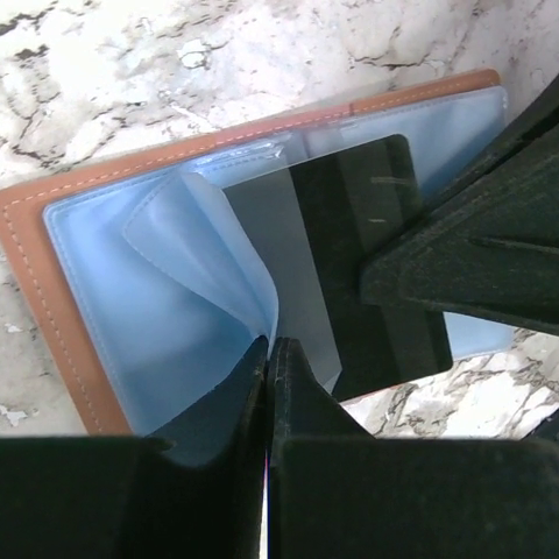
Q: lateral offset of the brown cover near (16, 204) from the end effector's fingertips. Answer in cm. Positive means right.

-6.1

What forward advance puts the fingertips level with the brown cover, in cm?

1.3

